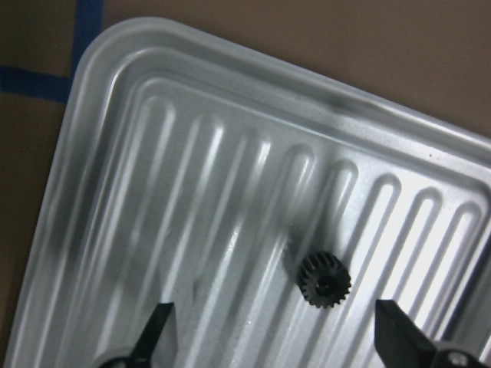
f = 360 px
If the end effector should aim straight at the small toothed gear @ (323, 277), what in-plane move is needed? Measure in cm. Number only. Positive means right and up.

2, 2

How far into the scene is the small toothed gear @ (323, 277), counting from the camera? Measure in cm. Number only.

15

